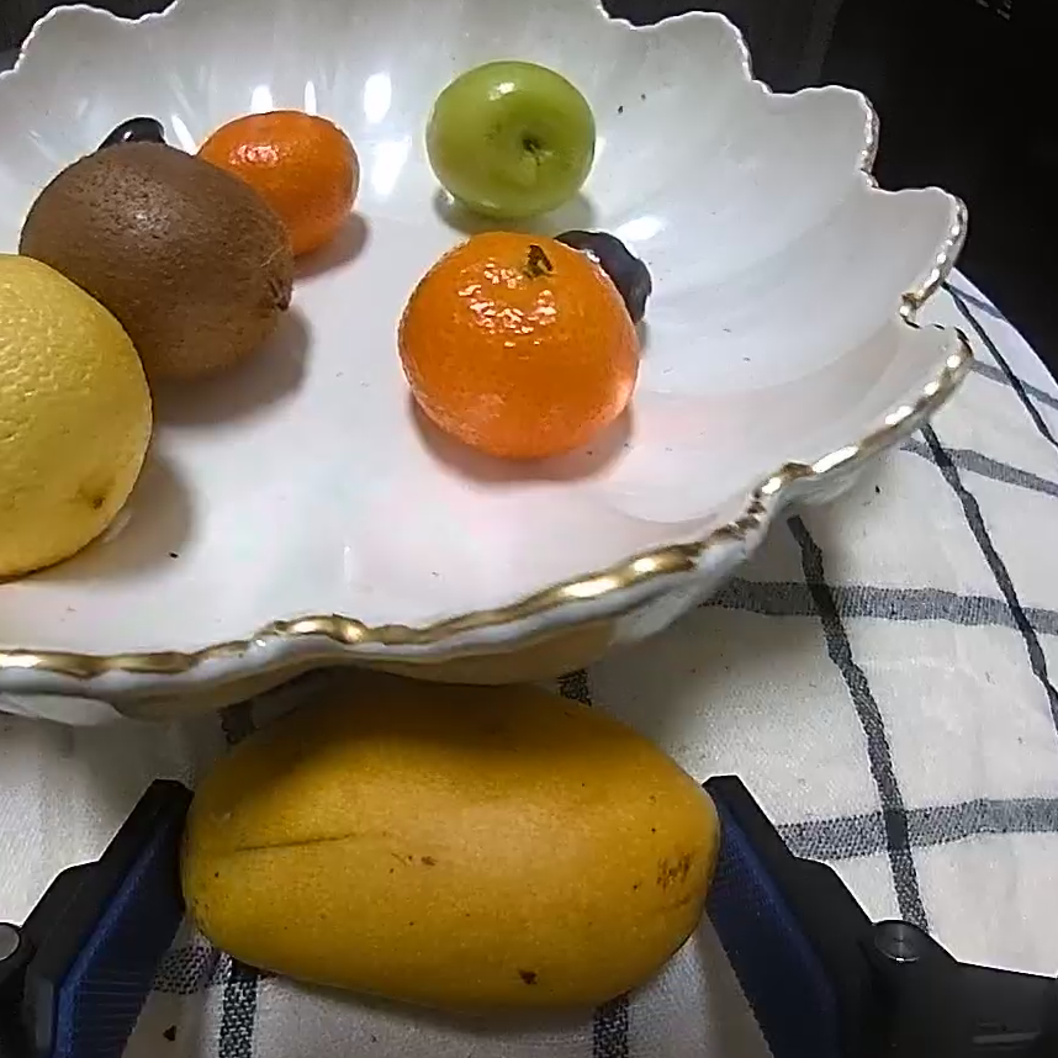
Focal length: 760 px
Operator: Depth comparison between the lemon and the scalloped bowl: which is farther?
Robot: The scalloped bowl
Operator: Depth comparison between the mango and the mandarin: which is farther?
Robot: The mandarin
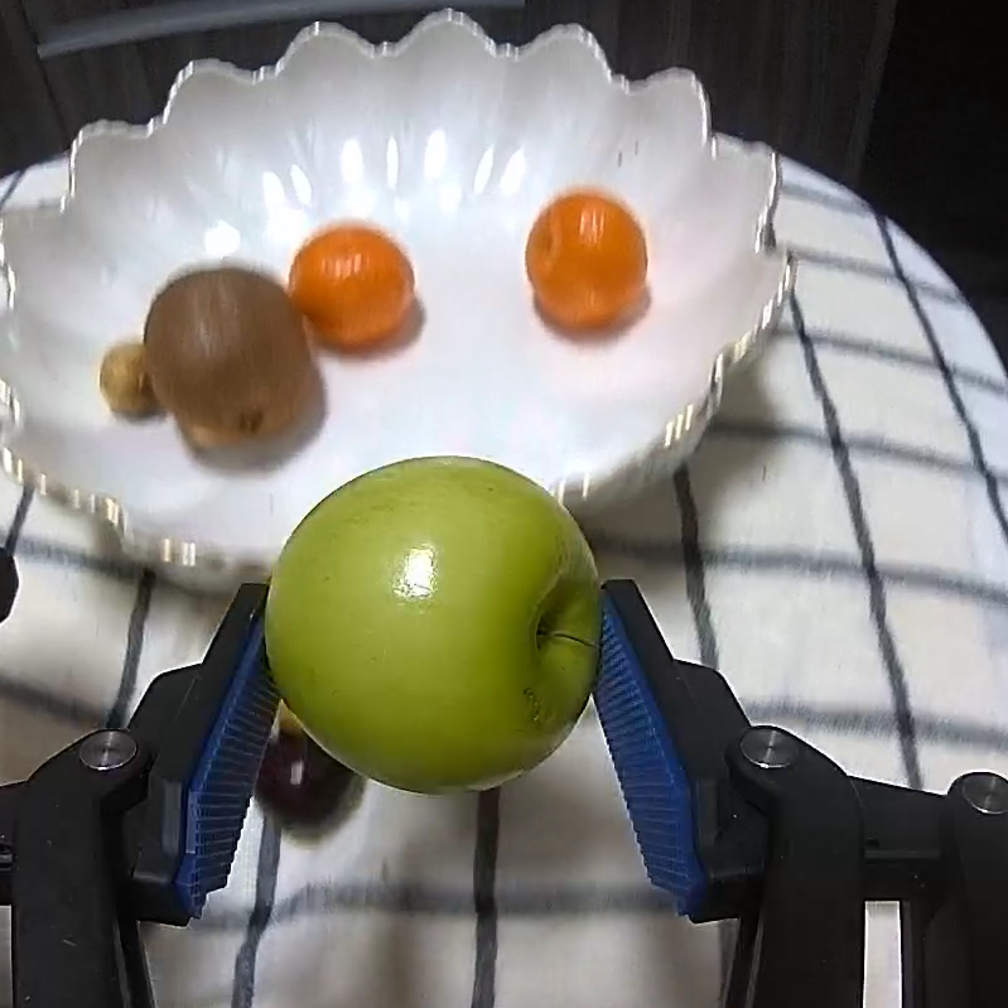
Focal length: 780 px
Operator: Depth comparison between the green apple and the small brown fruit: which is farther?
Robot: The small brown fruit
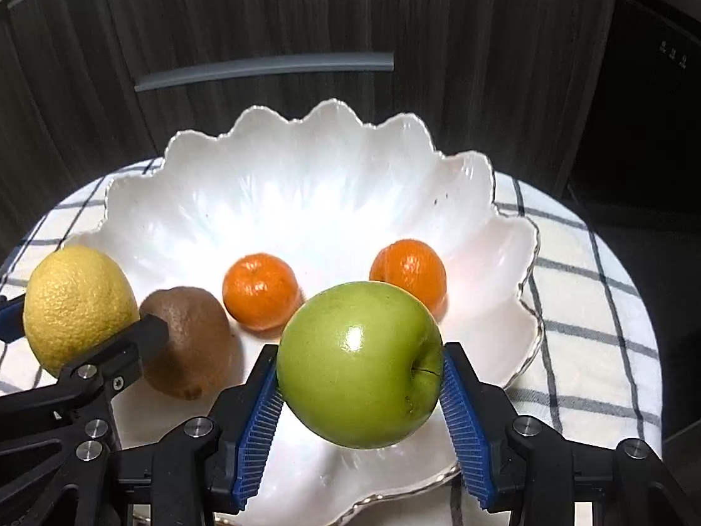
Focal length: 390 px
Operator: Depth comparison between the lemon and the green apple: which is farther?
Robot: The lemon
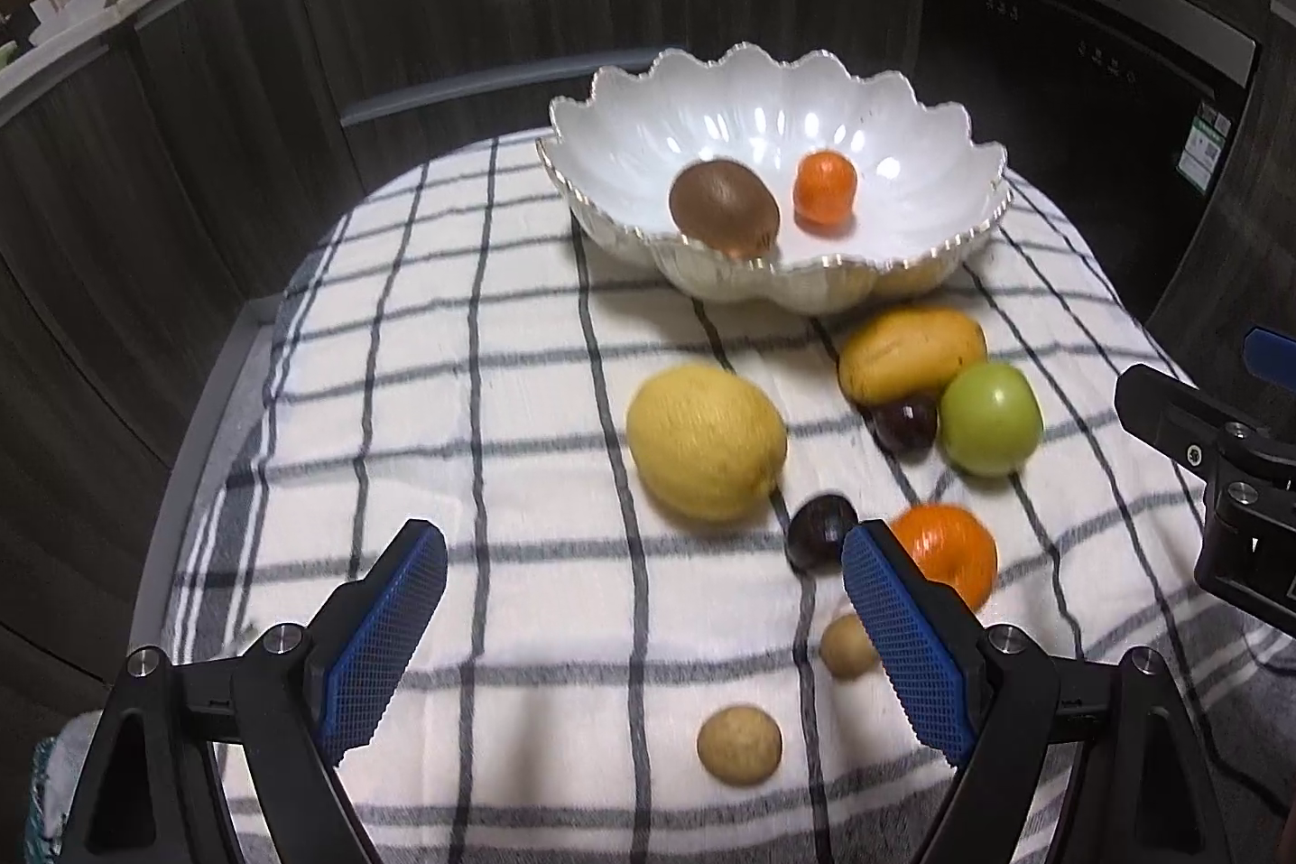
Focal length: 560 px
Operator: Depth comparison between the green apple and the checked cloth: which is farther?
Robot: The checked cloth
